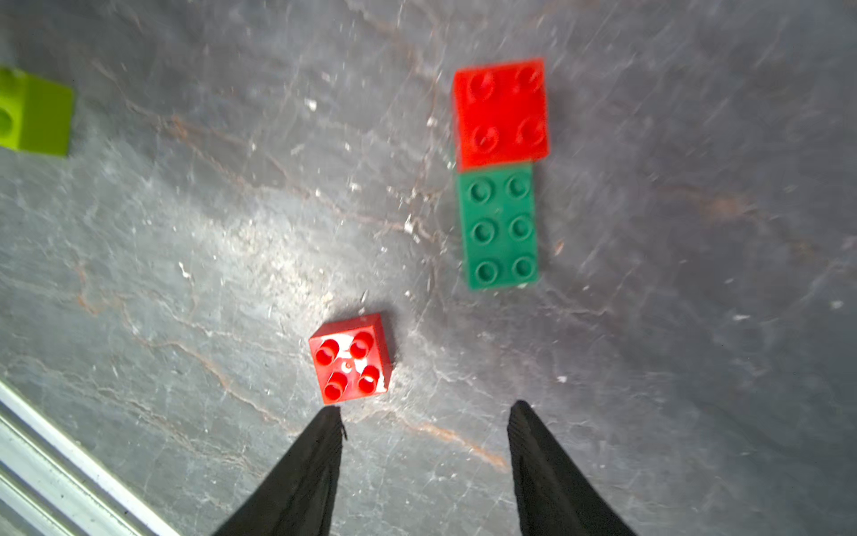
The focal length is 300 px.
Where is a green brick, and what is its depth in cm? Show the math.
Location: (495, 192)
Endpoints: (461, 230), (535, 224)
Apparent span = √((535 - 461)² + (230 - 224)²) = 74 px
Actual span ≈ 3.1 cm
Depth = focal length × actual span / apparent span = 300 × 3.1 / 74 = 12.6 cm
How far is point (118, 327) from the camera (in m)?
0.161
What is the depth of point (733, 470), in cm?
16.5
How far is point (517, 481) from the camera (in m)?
0.090
